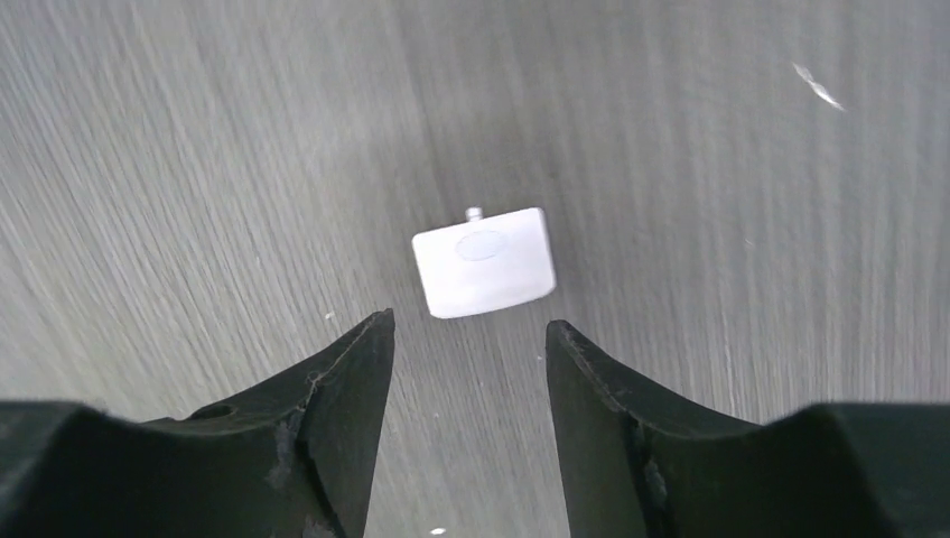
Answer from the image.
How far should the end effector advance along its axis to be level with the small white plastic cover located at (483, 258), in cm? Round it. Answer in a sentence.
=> The approach-axis offset between the TCP and the small white plastic cover located at (483, 258) is 4 centimeters.
